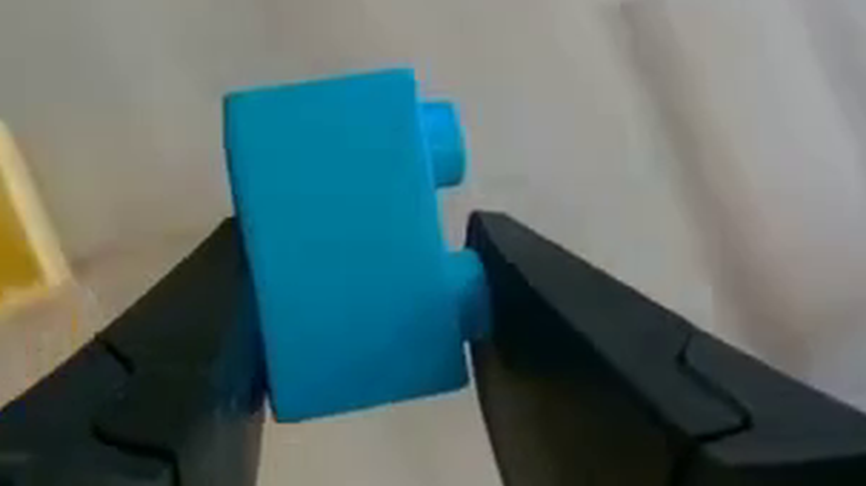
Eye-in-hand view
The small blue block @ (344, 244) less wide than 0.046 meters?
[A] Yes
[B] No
[A] Yes
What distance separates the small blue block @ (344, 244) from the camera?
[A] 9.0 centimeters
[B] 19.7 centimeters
[A] 9.0 centimeters
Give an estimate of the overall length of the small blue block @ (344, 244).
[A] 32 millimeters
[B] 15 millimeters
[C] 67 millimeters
[A] 32 millimeters
